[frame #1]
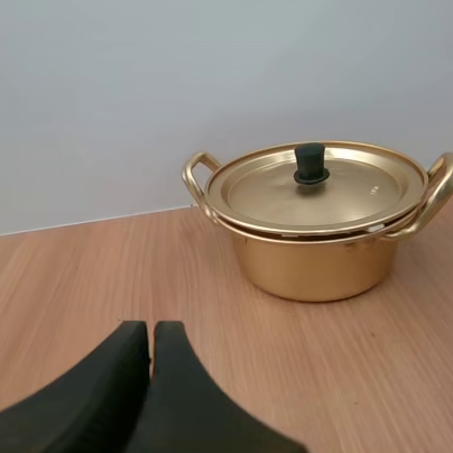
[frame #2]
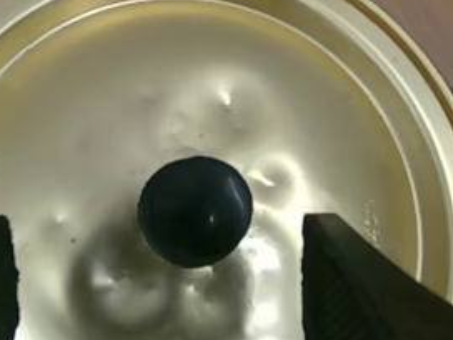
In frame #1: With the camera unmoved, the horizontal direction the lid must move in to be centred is left.
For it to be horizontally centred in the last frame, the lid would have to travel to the right.
